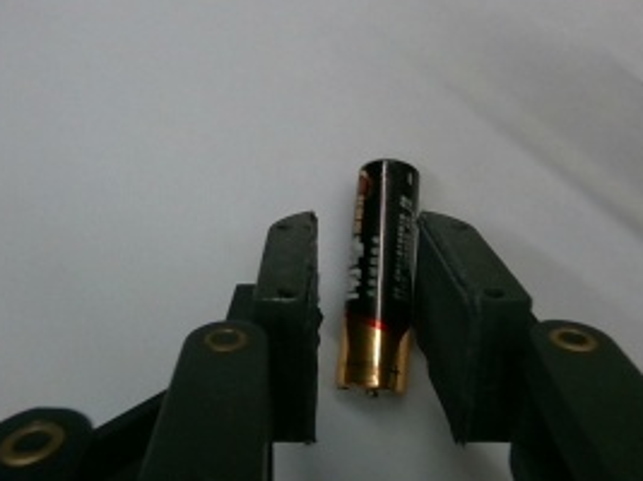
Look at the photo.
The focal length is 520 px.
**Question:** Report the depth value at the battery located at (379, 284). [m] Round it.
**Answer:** 0.11 m, roughly.

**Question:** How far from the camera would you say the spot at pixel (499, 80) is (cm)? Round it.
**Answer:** 14 cm from the camera.

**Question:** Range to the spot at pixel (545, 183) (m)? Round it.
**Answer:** About 0.13 m from the camera.

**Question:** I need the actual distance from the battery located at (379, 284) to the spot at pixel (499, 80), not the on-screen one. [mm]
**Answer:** Estimated: 68 mm.

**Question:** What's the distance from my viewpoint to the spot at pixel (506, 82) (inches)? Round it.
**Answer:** Close to 5 in.

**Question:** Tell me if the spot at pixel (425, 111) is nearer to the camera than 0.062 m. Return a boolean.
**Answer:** false

